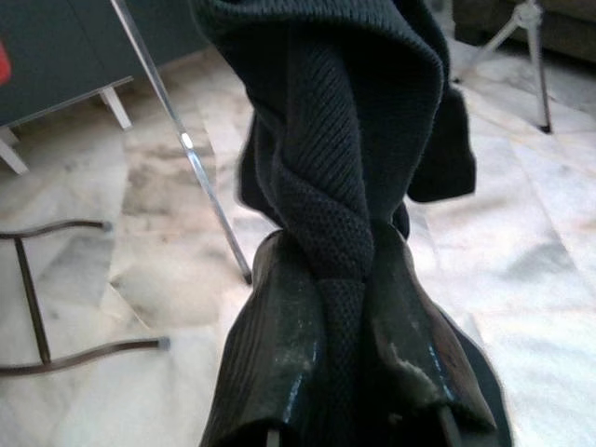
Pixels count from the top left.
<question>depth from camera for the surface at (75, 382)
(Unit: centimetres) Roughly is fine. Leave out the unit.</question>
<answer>85</answer>
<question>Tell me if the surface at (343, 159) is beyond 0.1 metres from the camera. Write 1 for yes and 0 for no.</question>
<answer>0</answer>
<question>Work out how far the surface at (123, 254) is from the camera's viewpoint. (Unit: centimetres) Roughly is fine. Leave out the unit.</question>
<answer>107</answer>
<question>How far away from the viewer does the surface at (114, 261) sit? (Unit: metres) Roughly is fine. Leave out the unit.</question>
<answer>1.06</answer>
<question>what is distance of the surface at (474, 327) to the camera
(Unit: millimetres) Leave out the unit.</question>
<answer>842</answer>
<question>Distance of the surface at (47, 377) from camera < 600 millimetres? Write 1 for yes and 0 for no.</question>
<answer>0</answer>
